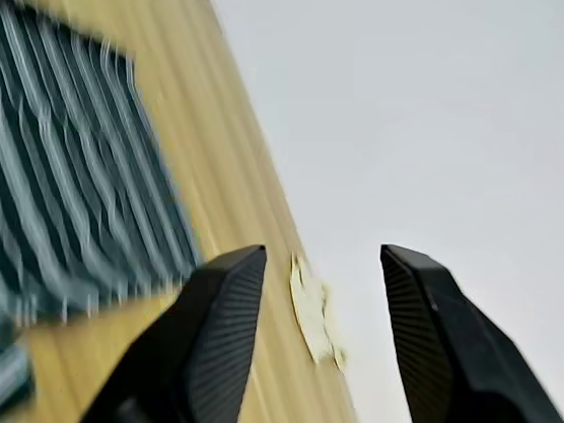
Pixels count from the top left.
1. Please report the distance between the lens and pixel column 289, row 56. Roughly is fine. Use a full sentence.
Looking through the camera, pixel column 289, row 56 is about 0.72 meters away.
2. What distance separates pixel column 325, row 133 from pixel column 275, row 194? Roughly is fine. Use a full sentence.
The Euclidean distance from pixel column 325, row 133 to pixel column 275, row 194 measures 0.18 meters.
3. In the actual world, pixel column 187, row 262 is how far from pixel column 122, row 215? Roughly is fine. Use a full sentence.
The vector from pixel column 187, row 262 to pixel column 122, row 215 has a length of 0.08 meters.
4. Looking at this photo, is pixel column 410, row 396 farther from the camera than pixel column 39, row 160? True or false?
false
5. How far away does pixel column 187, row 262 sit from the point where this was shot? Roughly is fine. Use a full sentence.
The range from the camera to pixel column 187, row 262 is 0.32 meters.
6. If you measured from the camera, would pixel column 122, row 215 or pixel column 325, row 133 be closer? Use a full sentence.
Between pixel column 325, row 133 and pixel column 122, row 215, the nearer to the camera turns out to be pixel column 122, row 215.
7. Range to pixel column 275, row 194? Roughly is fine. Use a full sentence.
Pixel column 275, row 194 appears at a camera distance of 0.68 meters.
